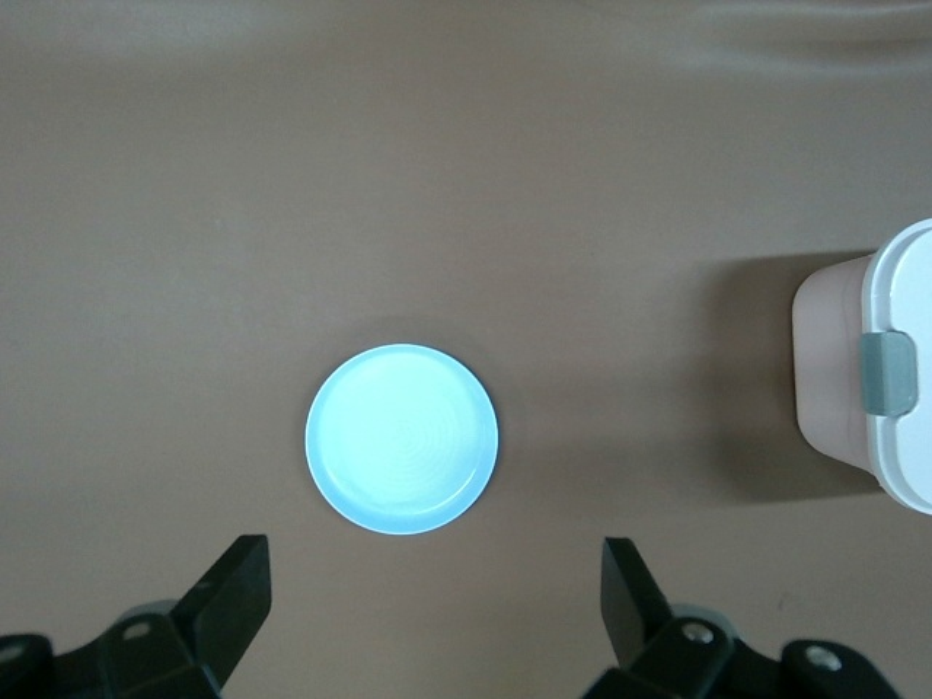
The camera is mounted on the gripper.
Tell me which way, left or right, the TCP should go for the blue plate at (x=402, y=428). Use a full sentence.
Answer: The blue plate at (x=402, y=428) is positioned to the gripper's left.
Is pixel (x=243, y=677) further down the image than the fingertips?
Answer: Yes.
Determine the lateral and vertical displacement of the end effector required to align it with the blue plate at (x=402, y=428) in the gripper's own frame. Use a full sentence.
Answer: The sideways and vertical offset from the gripper's axis to the blue plate at (x=402, y=428) is 5.8cm left and 4.5cm down.
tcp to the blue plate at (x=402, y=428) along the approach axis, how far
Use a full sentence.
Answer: Along where the gripper points, the separation between its tips and the blue plate at (x=402, y=428) is 39.2cm.
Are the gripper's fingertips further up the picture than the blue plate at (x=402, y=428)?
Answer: No.
